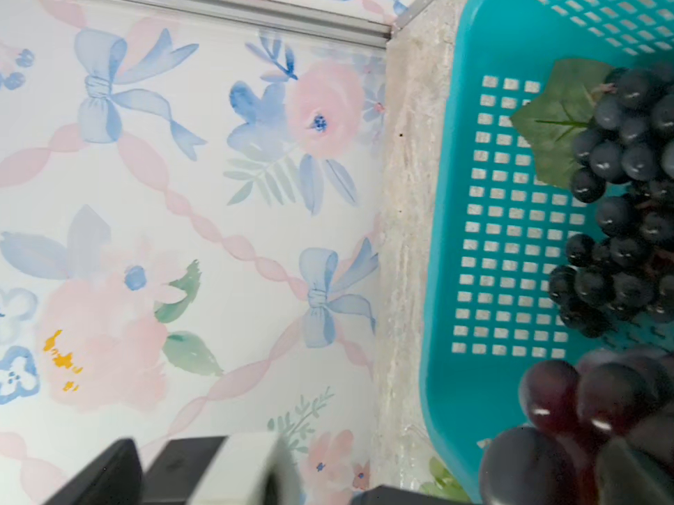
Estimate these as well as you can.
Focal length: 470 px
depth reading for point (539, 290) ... 309 mm
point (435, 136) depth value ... 527 mm
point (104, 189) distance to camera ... 686 mm
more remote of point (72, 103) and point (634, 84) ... Point (72, 103)
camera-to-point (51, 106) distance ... 665 mm
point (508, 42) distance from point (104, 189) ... 600 mm
